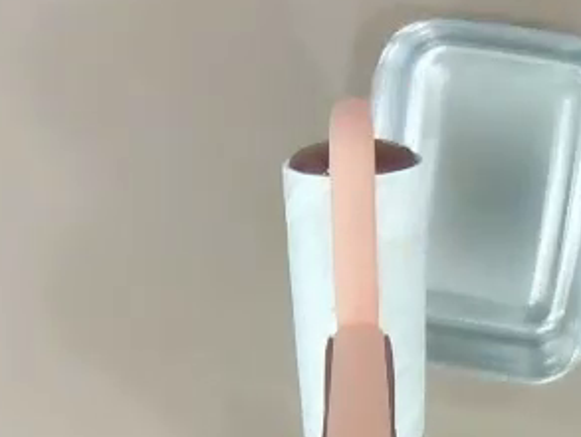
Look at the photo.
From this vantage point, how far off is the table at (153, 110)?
From the viewpoint of this photo, the table at (153, 110) is 467 mm away.
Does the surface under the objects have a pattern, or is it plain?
Plain, with no clear pattern
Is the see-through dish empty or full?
The see-through dish looks empty.
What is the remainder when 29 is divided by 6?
5
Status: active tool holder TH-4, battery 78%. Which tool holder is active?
TH-4
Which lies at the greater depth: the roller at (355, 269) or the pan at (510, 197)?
As for the roller at (355, 269) and the pan at (510, 197), the farther away is the pan.
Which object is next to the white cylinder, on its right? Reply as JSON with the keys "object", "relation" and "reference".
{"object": "clear rectangular container", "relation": "next to", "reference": "white cylinder"}
